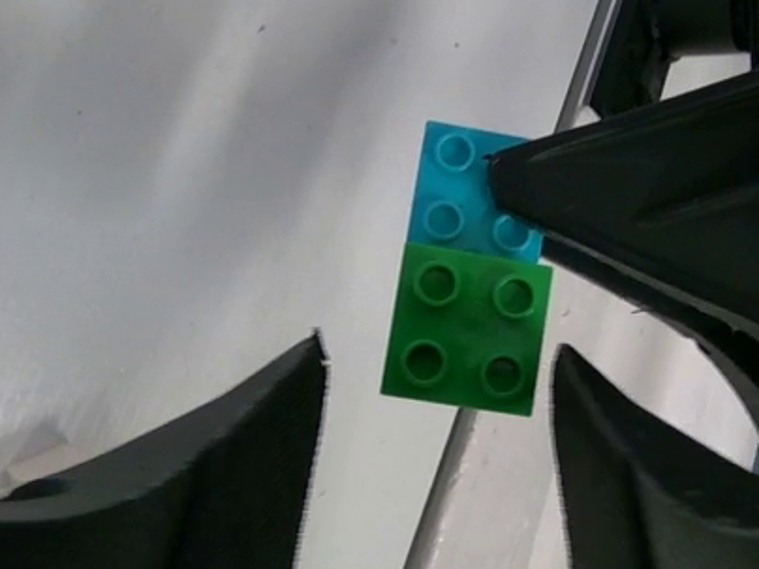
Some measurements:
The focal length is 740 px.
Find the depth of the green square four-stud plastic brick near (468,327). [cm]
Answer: The depth is 14.9 cm.
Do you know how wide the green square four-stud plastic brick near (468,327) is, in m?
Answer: 0.031 m or so.
